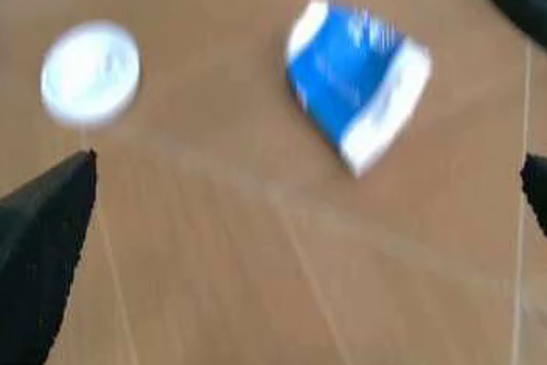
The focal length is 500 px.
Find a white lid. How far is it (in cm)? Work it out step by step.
Location: (92, 75)
Endpoints: (41, 73), (140, 73)
Span in pixels = 140 - 41 = 99 px
Actual span: about 9.5 cm
Depth = focal length * actual span / span in pixels = 500 * 9.5 / 99 = 48.0 cm
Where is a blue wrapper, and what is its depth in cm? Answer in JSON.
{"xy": [358, 83], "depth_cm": 45.0}
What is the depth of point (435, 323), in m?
0.377
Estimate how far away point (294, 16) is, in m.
0.539
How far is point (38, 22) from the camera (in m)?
0.538
